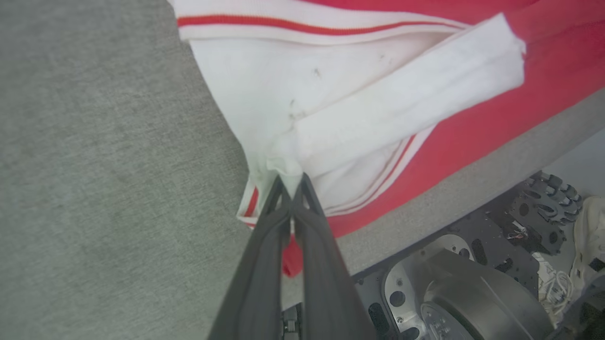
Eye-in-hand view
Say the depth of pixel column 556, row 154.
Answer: Around 182 mm.
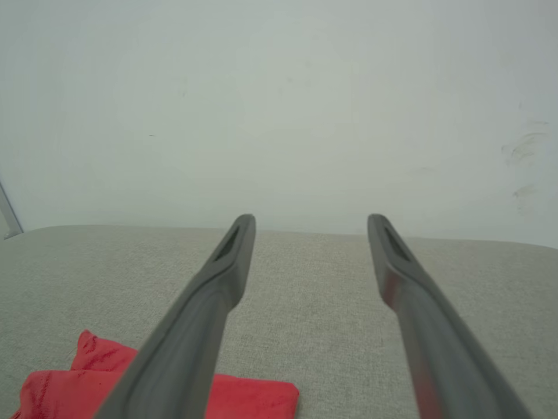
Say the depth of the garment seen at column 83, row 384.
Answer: Around 251 mm.
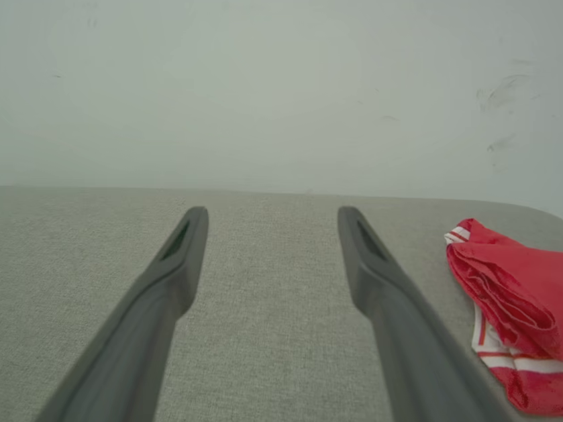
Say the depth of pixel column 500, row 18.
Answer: Around 507 mm.
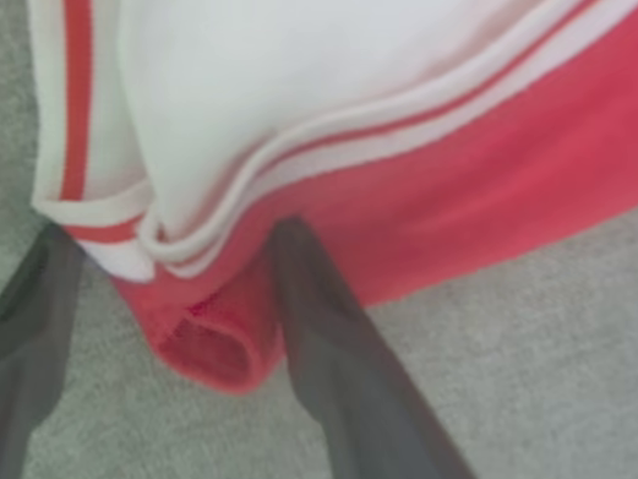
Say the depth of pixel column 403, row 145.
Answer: Around 97 mm.
